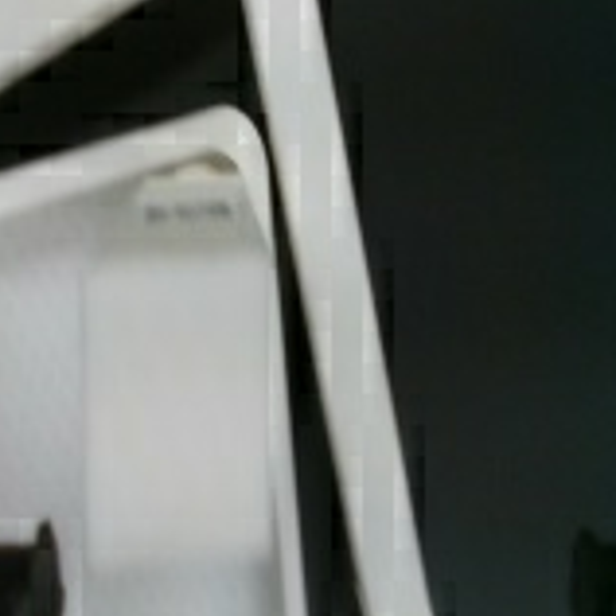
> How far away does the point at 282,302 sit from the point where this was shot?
From the lens, the point at 282,302 is about 23 cm away.
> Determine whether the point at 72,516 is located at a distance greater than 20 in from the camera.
nope
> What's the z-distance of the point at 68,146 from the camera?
The depth of the point at 68,146 is 21 cm.
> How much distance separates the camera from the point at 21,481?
The camera sees the point at 21,481 at a depth of 22 cm.
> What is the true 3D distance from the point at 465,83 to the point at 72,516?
The estimated distance from the point at 72,516 to the point at 465,83 is 17 cm.
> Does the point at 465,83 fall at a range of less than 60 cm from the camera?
yep
